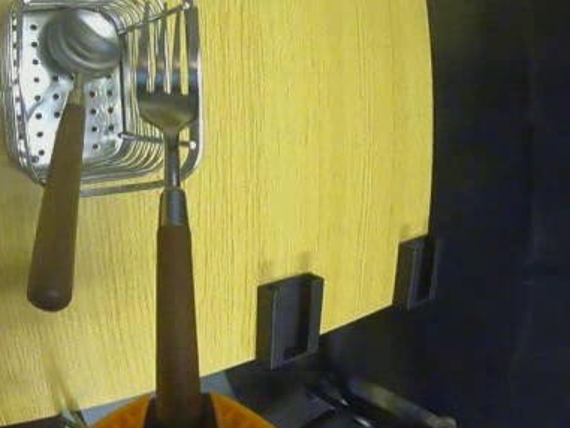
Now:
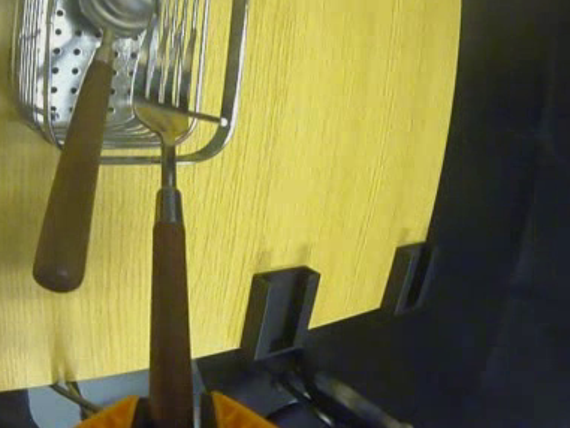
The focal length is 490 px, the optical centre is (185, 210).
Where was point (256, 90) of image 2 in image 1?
[234, 108]
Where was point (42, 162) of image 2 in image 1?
[32, 201]
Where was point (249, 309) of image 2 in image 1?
[258, 319]
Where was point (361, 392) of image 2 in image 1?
[396, 392]
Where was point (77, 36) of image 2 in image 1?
[54, 82]
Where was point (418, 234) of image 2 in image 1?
[419, 228]
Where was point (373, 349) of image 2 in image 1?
[401, 348]
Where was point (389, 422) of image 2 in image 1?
[429, 418]
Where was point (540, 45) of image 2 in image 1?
[513, 26]
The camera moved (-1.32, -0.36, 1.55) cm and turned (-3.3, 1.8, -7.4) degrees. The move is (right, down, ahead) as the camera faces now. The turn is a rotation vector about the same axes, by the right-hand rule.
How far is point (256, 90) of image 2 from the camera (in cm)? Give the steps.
Match in image 1: (234, 108)
Lens distortion: too large to triangulate
Depth by eye ≈ 32.1 cm
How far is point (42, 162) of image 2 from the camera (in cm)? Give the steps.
Match in image 1: (32, 201)
Lens distortion: too large to triangulate
Depth by eye ≈ 26.9 cm
